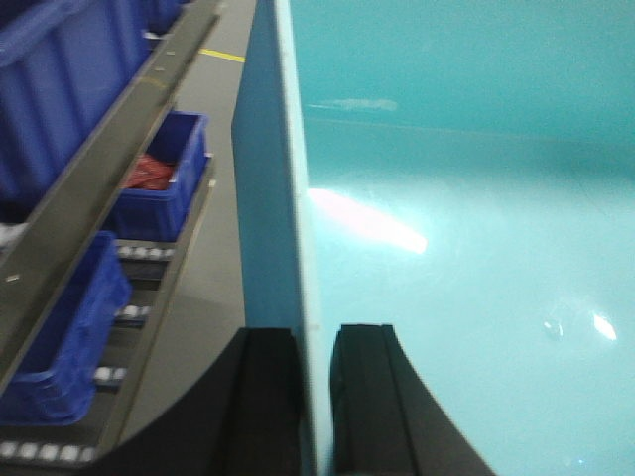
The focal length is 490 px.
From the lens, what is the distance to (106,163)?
1.916 feet

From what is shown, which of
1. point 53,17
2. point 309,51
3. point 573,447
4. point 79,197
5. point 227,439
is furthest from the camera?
point 79,197

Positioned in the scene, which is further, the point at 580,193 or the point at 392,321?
the point at 580,193

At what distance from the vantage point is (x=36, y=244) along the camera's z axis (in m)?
0.45

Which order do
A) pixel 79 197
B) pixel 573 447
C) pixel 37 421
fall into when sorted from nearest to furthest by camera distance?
pixel 573 447, pixel 79 197, pixel 37 421

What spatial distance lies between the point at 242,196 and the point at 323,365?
0.12 m

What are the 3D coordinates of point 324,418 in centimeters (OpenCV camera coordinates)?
(0.3, 3.6, 8.9)

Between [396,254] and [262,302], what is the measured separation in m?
0.09

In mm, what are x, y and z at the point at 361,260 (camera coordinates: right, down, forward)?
(24, 19, 216)

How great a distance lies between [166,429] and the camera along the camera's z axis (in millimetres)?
73

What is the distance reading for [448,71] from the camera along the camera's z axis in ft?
0.81

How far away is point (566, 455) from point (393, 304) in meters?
0.09

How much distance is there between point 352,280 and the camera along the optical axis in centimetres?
21.1

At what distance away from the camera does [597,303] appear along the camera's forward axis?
248 millimetres

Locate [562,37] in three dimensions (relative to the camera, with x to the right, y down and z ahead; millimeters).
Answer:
(135, -96, 261)

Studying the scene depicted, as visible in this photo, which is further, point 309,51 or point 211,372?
point 309,51

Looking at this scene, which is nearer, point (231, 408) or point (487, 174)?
point (231, 408)

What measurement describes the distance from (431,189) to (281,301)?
145 mm

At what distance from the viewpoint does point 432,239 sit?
230mm

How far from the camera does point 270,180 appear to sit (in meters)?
0.14

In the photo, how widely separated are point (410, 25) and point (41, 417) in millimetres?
892

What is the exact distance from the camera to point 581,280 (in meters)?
0.25

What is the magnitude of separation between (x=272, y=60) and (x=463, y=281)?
0.13 meters
